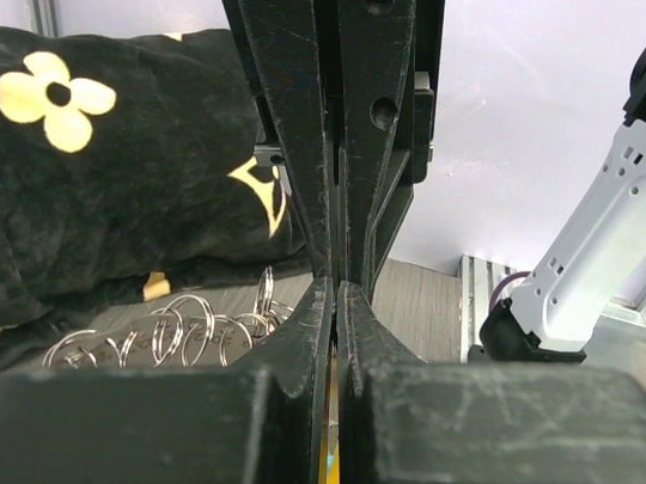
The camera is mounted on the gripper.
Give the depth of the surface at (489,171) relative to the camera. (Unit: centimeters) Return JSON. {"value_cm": 69.4}
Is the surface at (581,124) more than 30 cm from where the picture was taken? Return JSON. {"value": true}
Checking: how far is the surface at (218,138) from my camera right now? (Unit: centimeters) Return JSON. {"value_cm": 55.3}
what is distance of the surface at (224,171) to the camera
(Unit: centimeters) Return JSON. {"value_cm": 55.6}
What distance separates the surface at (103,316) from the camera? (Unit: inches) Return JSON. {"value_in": 21.5}
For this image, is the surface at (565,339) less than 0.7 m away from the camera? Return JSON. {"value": true}
